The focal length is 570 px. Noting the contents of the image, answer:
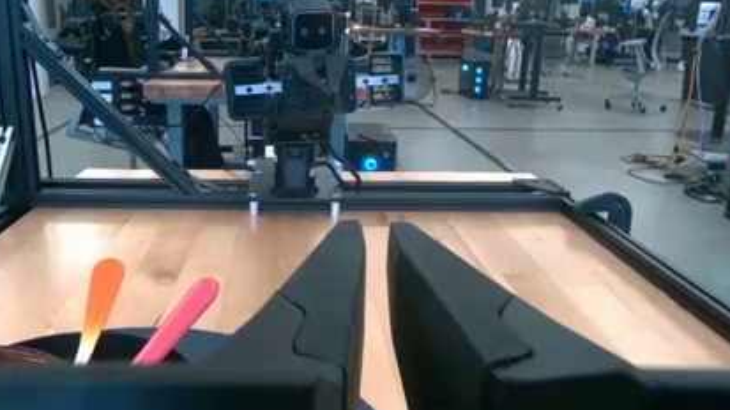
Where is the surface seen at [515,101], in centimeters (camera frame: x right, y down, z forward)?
(137.7, -96.4, 534.3)

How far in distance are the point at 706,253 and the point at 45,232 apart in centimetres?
316.7

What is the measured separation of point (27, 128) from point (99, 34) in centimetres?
150.9

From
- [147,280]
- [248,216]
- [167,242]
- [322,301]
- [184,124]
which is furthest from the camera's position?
[184,124]

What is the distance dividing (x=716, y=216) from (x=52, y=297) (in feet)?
12.624

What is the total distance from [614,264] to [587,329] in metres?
0.158

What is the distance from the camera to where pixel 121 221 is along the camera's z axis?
2.389 ft

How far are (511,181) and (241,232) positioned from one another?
16.84 inches

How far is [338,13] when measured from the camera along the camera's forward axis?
59.3 cm

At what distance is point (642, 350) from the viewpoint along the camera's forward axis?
49.8 centimetres

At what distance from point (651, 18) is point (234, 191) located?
5.422 meters

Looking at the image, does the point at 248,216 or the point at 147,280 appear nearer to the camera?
the point at 147,280

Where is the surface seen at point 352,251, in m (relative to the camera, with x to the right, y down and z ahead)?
(-0.002, 0.007, 0.091)

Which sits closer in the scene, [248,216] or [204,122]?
[248,216]

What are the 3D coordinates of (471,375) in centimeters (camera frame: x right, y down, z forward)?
(1.2, 1.9, 6.7)

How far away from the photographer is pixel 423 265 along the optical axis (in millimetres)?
86

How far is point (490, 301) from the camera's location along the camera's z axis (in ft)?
0.243

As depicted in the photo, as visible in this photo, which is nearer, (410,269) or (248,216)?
(410,269)

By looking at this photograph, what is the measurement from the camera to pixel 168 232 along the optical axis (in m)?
0.702

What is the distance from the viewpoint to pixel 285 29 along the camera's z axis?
60.3 cm

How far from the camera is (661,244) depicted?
3130mm

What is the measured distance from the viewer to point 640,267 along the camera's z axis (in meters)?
0.638

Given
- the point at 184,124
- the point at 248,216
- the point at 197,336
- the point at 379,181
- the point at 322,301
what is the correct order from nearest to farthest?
the point at 322,301, the point at 197,336, the point at 248,216, the point at 379,181, the point at 184,124
